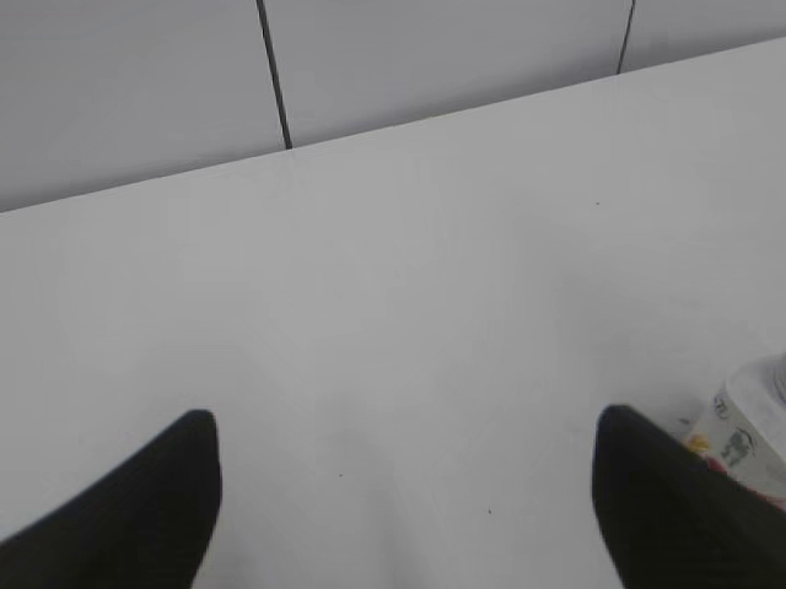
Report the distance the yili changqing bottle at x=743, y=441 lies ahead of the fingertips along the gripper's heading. The yili changqing bottle at x=743, y=441 is 5.1 inches ahead.
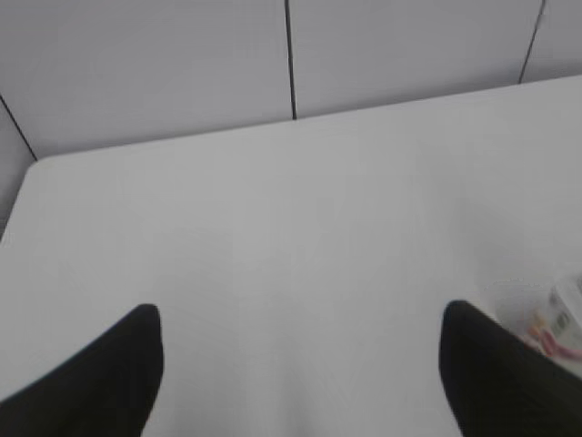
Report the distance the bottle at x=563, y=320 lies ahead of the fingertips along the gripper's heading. The bottle at x=563, y=320 is 7.5 inches ahead.
